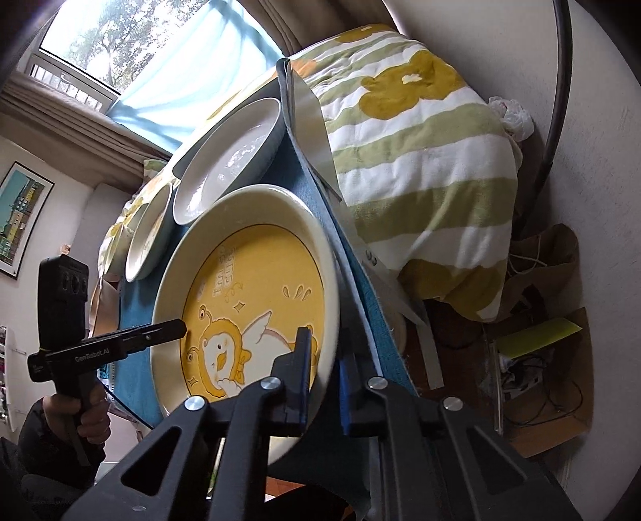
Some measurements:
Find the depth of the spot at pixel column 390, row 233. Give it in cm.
40.6 centimeters
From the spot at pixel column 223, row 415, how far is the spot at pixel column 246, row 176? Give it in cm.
18.7 centimeters
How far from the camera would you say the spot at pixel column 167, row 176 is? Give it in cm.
99.2 centimeters
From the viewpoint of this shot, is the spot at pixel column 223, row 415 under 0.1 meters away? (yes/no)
yes
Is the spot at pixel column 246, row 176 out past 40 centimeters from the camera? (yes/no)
no
